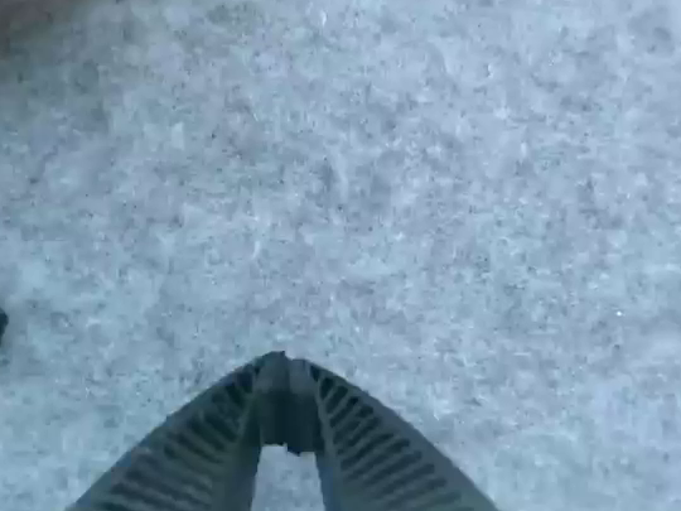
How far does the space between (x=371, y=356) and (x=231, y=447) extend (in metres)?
0.059

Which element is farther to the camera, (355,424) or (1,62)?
(1,62)

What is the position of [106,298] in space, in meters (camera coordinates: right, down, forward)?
(-0.062, 0.011, 0.155)

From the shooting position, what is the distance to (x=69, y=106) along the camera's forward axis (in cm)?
16.5

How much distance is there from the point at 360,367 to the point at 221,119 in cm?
7.9

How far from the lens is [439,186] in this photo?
15.4 cm

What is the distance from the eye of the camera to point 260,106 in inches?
6.34

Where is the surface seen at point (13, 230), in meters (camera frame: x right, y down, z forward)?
(-0.090, -0.007, 0.160)

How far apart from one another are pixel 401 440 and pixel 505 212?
0.077 metres

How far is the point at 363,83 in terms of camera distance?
0.525ft

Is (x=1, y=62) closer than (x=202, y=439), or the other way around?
(x=202, y=439)

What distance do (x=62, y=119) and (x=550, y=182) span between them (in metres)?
0.137

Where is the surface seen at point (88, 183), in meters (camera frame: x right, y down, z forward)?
(-0.069, -0.020, 0.161)

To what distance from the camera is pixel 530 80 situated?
0.157m

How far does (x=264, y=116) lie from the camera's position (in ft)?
0.526

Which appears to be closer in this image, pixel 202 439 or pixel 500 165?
pixel 202 439

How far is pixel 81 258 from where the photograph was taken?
157 millimetres

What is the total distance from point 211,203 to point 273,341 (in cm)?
4.1

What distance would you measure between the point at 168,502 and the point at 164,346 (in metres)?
0.072

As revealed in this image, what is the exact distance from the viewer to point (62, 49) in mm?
168

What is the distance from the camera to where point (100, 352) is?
152mm
